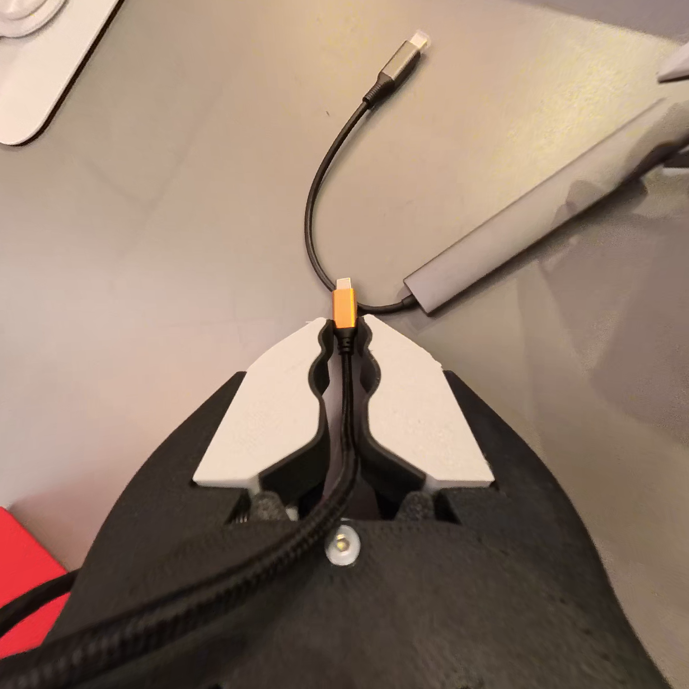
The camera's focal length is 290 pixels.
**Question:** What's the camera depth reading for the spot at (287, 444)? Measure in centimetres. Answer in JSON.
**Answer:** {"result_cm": 7.0}

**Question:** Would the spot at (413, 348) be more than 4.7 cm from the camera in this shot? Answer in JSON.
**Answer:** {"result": true}

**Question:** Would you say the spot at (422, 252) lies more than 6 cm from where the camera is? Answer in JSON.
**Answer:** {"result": true}

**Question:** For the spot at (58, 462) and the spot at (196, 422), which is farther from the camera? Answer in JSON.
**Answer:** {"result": "spot at (58, 462)"}

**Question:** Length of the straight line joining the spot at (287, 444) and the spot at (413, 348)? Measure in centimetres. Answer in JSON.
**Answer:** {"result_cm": 5.6}

